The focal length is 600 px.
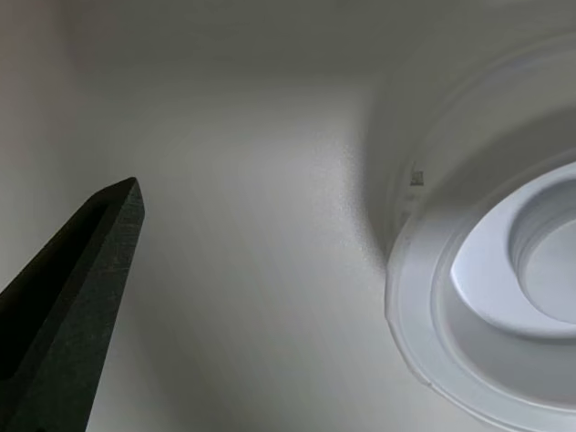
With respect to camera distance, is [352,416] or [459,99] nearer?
[459,99]

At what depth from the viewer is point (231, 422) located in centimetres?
22.9

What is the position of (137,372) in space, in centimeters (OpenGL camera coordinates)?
(-5.6, -5.8, -22.1)

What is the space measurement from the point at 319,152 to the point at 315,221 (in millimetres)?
22

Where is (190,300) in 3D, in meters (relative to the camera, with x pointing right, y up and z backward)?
(-0.032, -0.028, -0.198)

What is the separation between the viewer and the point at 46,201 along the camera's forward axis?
0.185 m

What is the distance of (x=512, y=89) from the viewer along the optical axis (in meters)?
0.137

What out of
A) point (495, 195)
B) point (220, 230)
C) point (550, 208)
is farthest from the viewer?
point (220, 230)

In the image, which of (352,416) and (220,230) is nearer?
(220,230)

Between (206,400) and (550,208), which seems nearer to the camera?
(550,208)

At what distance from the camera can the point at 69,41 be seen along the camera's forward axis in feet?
0.513

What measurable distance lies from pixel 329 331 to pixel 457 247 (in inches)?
3.00

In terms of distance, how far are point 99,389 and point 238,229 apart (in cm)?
9.8

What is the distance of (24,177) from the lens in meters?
0.181

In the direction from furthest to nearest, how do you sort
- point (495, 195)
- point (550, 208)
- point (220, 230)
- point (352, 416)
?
point (352, 416) → point (220, 230) → point (550, 208) → point (495, 195)

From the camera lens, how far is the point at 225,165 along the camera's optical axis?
0.169 metres

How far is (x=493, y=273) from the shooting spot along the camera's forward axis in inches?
6.19

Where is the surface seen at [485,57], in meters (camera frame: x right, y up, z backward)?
(0.048, 0.038, -0.143)

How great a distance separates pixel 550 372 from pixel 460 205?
0.065 metres

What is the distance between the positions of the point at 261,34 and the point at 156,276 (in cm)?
8.7

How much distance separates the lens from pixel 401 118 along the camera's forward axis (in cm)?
15.4

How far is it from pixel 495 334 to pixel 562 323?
0.019 m

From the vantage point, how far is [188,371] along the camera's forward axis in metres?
0.217
